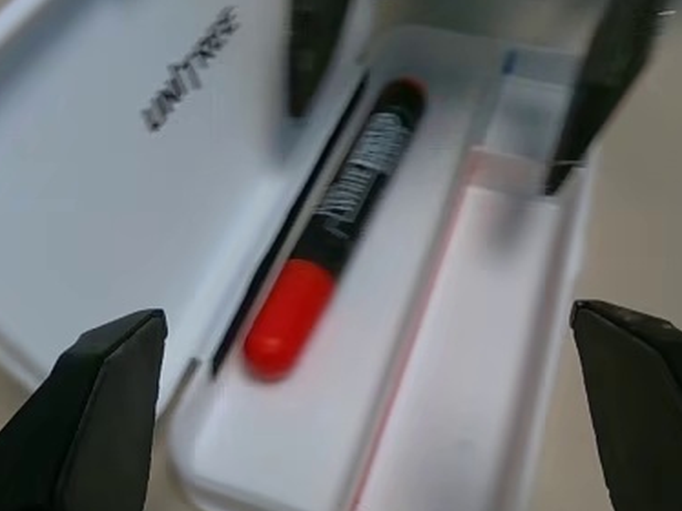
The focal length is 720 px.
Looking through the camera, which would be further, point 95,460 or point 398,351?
point 398,351

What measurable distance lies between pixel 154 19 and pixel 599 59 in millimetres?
117

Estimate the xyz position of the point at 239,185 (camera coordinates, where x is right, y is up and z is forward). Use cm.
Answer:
(-3.0, 2.1, 21.7)

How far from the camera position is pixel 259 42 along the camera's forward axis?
230mm

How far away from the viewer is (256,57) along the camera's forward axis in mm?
228

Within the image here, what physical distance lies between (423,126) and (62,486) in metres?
0.205

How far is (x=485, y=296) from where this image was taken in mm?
212

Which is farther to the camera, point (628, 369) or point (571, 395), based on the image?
point (571, 395)

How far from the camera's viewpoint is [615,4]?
0.198 metres

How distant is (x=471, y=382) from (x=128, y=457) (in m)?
0.112

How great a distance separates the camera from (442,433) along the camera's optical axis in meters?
0.182

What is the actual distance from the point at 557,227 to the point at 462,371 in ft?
0.216

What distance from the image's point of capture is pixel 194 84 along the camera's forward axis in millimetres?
205

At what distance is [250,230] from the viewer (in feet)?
0.703

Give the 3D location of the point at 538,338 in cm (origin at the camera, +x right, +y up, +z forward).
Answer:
(5.5, -2.3, 20.2)

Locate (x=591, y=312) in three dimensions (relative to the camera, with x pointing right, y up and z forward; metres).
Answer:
(0.039, -0.009, 0.114)

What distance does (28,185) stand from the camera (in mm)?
158

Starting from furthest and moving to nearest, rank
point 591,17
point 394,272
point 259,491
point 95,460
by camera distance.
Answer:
point 591,17 > point 394,272 > point 259,491 > point 95,460

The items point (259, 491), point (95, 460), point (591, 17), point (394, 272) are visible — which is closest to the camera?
point (95, 460)

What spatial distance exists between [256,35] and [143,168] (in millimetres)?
67

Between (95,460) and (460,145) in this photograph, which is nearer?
(95,460)

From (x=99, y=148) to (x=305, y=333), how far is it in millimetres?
71

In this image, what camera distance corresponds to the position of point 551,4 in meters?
0.326
